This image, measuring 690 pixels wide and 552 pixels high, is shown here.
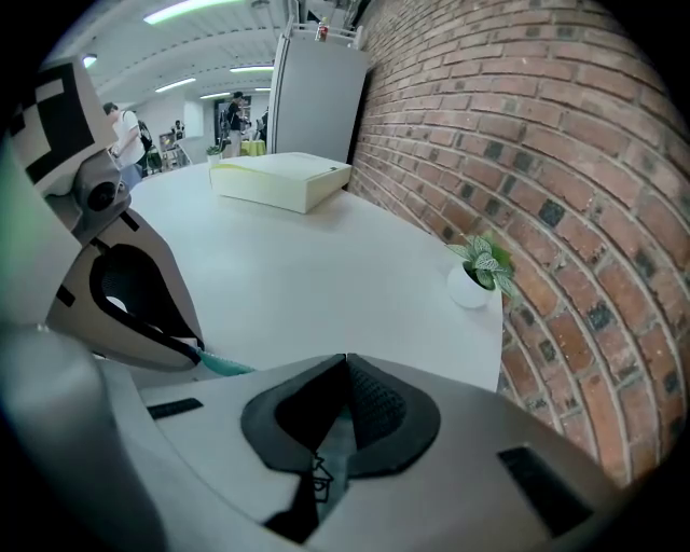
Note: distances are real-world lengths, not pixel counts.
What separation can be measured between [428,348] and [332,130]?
124.6 cm

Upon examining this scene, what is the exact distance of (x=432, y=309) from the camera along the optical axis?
17.7 cm

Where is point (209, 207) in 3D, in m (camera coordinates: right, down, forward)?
(-0.264, -0.129, 0.246)

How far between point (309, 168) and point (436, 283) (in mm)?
320

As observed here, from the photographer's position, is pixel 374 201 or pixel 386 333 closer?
pixel 386 333

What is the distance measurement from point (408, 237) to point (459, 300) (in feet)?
0.50

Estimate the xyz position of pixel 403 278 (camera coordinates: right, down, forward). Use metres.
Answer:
(0.074, 0.006, 0.205)

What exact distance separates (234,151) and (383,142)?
12.645 feet

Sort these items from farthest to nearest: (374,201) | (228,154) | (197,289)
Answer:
(228,154) → (374,201) → (197,289)

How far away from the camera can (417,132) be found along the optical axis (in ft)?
1.46

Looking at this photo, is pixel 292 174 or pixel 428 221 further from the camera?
pixel 428 221

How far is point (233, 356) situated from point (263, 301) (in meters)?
0.06

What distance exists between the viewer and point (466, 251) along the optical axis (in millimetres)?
171

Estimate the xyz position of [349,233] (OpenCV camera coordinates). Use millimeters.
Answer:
(5, -66, 259)

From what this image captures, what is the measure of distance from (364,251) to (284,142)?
1.10 metres

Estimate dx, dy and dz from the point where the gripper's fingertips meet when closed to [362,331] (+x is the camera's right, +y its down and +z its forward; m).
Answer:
(0.021, -0.001, 0.036)

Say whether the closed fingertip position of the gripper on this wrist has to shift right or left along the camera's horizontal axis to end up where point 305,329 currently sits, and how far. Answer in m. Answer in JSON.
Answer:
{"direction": "left", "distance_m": 0.028}

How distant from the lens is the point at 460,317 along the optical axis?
17.5 centimetres

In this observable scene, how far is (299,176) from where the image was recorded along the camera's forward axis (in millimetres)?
246

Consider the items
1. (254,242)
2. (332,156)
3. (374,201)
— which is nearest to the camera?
(254,242)

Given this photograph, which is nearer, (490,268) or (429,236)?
(490,268)

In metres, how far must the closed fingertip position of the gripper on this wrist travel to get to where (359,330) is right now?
0.04

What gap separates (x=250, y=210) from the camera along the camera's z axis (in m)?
0.26

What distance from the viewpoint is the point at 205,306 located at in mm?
124

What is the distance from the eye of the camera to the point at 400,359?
0.13 metres

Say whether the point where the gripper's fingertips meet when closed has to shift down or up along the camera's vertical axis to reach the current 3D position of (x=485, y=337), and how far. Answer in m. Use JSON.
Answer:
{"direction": "down", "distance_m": 0.026}

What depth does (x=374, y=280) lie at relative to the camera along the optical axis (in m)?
0.19
